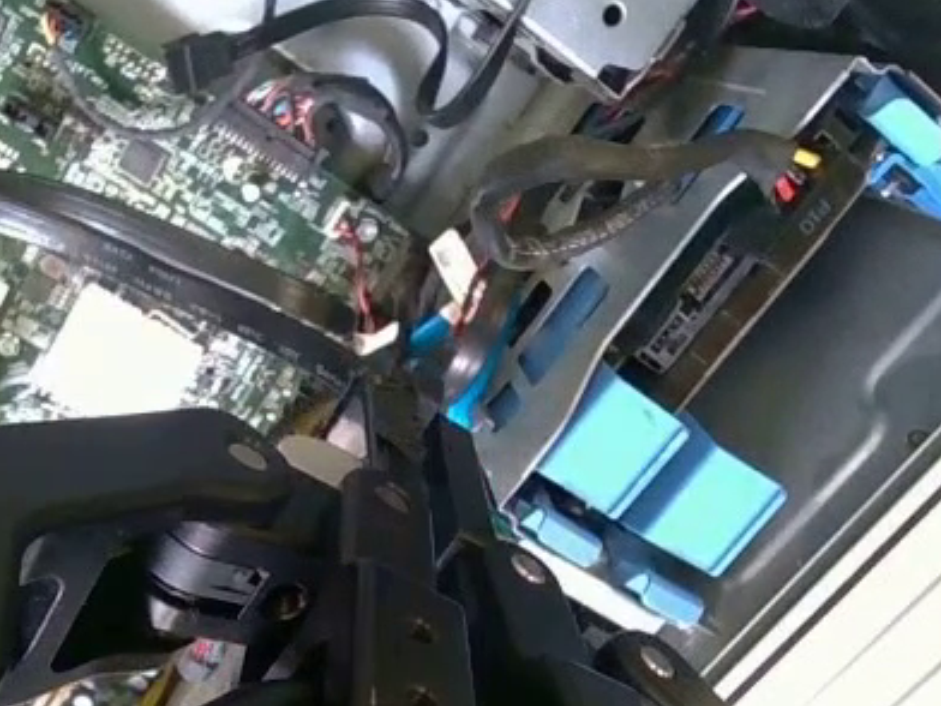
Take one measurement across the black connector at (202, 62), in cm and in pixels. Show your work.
True size ≈ 2.1 cm
Edges: (166, 68), (237, 58)
Apparent size = sqrt((237 - 166)^2 + (68 - 58)^2) = 72 px
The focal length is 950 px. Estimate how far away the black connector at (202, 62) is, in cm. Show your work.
Depth = focal length * true size / apparent size = 950 * 2.1 / 72 = 27.7 cm
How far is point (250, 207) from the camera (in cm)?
30.6
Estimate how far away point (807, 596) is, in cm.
21.1
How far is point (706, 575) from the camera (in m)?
0.227
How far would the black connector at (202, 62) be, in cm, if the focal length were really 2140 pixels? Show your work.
Depth = focal length * true size / apparent size = 2140 * 2.1 / 72 = 62.4 cm
